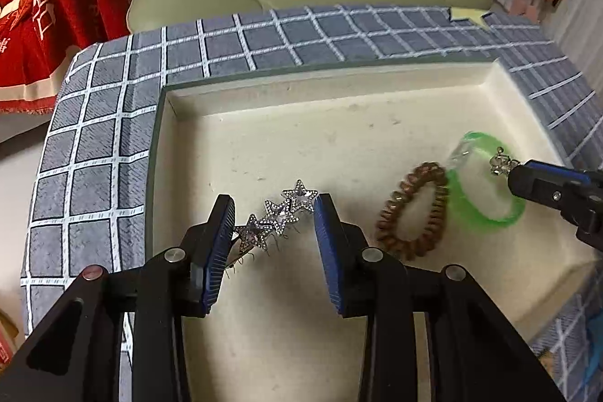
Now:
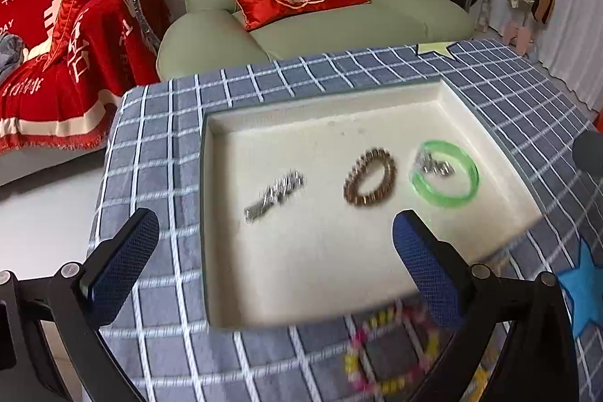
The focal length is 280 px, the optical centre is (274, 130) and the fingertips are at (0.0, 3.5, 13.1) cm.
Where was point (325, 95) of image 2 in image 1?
[344, 66]
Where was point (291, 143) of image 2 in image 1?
[294, 135]
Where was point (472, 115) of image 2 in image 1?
[528, 108]
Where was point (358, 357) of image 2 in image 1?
out of view
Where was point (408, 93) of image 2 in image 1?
[452, 72]
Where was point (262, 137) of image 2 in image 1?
[250, 124]
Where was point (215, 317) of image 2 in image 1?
out of view
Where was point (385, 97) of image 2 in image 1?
[424, 75]
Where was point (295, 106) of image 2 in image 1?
[302, 79]
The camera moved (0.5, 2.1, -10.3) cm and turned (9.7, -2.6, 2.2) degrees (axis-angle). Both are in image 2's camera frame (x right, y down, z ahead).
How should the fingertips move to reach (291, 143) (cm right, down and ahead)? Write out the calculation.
Same point in image 1: (294, 135)
Lens distortion: small
Corrected for the turn = (294, 135) rotated by (-9.7, 2.6, -2.2) degrees = (308, 182)
Parallax in y = 182 − 143 = 39 px
Pixels from centre = 182 − 130 = 52 px
Depth = (focal length × move down − pixels from centre × move ahead) / parallax = (280 × 2.1 − 52 × (-10.3)) / 39 = (588 − (-535.6)) / 39 = 1123.6 / 39 = 28.8 cm
Right of the camera = (x − centre x) × depth / focal length = (291 − 274) × 28.8 / 280 = 1.7 cm
Down from the camera = (y − centre y) × depth / focal length = (143 − 130) × 28.8 / 280 = 1.3 cm
From the fingertips = (right, down, depth) − fingertips = (1.7, 1.3, 28.8) − (0.0, 3.5, 13.1) = (1.7, -2.2, 15.7) cm
Between the fingers? no
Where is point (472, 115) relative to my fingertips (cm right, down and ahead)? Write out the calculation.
Same point in image 1: (528, 108)
Lens distortion: too large to triangulate
Estimated depth ≈ 25.5 cm
Right of the camera ≈ 22.0 cm
Down from the camera ≈ -1.6 cm
From the fingertips = (right, down, depth) − fingertips = (22.0, -1.6, 25.5) − (0.0, 3.5, 13.1) = (22.0, -5.1, 12.4) cm
Between the fingers? no
